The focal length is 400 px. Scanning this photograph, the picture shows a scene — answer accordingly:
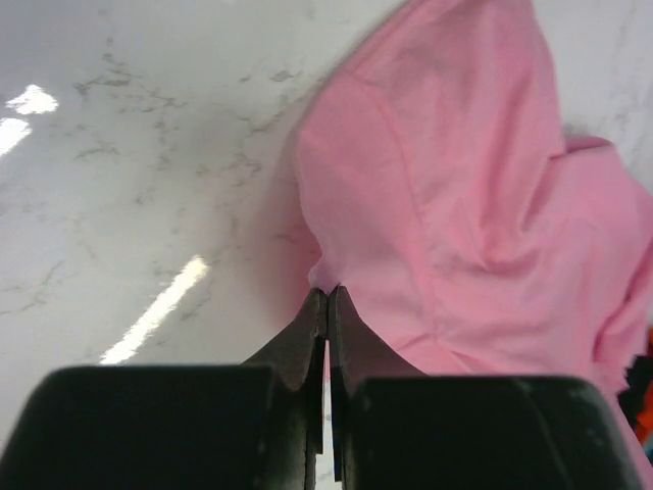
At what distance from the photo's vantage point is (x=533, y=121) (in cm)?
26.2

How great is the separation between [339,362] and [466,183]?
0.661 ft

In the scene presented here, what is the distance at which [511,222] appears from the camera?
0.889ft

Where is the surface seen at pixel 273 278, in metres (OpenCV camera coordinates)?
(-0.037, 0.020, 0.252)

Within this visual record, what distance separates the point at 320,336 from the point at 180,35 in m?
0.172

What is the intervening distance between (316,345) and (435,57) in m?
0.217

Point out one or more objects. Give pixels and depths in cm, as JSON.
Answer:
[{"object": "pink cloth", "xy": [459, 184], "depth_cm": 25.0}]

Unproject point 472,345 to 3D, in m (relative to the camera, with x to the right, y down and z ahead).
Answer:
(0.098, 0.069, 0.277)

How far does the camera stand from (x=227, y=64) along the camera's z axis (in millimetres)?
207

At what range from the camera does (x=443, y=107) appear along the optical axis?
0.241m

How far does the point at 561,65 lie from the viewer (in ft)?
1.140

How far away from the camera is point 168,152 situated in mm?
203

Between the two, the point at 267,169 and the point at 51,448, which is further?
the point at 267,169

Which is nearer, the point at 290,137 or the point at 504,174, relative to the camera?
the point at 290,137

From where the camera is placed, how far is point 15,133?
17.0 centimetres

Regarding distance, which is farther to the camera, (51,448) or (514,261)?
(514,261)

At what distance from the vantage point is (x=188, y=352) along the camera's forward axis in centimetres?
23.4

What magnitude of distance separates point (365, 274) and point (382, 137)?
0.268ft
